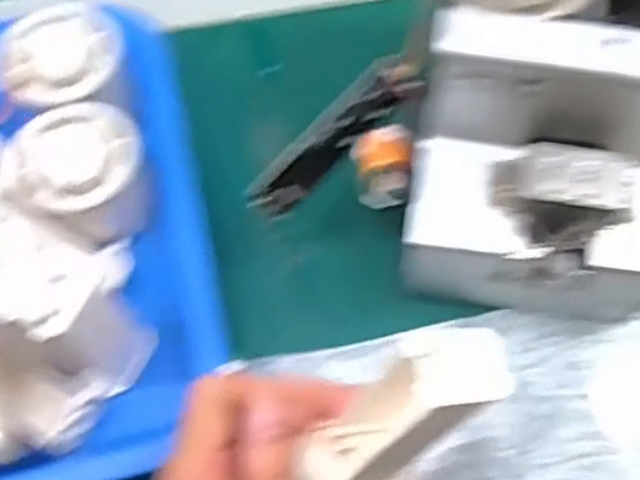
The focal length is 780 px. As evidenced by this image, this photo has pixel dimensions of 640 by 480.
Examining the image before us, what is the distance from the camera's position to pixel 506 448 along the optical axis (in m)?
0.375

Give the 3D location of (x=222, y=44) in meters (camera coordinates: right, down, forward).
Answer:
(-0.057, -0.117, 0.477)

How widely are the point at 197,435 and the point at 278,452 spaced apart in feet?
0.109

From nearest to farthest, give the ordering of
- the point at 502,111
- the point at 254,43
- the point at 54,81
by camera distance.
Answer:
the point at 502,111, the point at 54,81, the point at 254,43

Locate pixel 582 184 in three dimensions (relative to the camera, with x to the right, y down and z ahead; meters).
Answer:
(0.116, -0.024, 0.333)

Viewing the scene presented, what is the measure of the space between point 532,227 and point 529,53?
0.078 m

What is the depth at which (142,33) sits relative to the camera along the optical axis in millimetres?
432

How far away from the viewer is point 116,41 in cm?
42.0

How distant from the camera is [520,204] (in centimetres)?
34.5

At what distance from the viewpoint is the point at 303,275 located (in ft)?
1.436

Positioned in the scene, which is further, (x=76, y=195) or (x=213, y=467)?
(x=76, y=195)

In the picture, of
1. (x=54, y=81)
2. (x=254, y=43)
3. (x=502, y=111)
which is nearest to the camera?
(x=502, y=111)

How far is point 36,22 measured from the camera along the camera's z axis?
1.391 ft

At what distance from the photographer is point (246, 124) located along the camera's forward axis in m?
0.490

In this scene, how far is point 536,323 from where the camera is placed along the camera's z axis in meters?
0.408

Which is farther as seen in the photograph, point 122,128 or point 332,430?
point 122,128

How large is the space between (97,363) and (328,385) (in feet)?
0.435

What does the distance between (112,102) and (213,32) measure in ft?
0.292

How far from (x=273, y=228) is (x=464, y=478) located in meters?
0.166

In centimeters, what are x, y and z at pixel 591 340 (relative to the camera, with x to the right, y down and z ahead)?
(14.6, 5.4, 40.4)

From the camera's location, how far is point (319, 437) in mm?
328

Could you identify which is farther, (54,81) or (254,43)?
(254,43)

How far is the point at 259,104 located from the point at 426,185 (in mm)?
166
